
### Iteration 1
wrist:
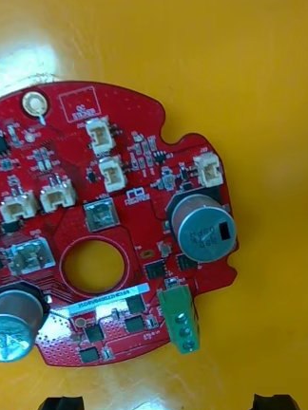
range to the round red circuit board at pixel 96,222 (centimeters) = 11.1

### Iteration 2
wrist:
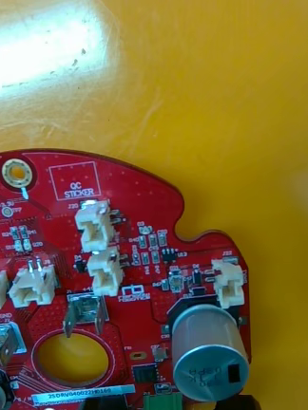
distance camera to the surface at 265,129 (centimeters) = 8.8
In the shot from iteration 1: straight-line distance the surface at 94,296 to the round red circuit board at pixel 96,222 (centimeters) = 2.5

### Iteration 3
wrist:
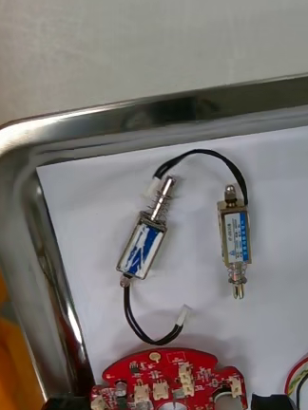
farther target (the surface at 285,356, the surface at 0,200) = surface at 285,356
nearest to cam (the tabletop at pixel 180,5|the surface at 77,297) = tabletop at pixel 180,5
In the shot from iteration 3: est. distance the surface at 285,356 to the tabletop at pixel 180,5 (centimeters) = 19.5
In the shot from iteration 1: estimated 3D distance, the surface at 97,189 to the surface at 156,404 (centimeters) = 8.2
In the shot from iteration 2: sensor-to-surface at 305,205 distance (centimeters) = 9.2
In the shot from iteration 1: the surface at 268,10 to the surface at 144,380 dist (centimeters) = 12.9
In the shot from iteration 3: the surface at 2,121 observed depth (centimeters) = 18.6
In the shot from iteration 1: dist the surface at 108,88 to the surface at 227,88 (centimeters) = 3.9
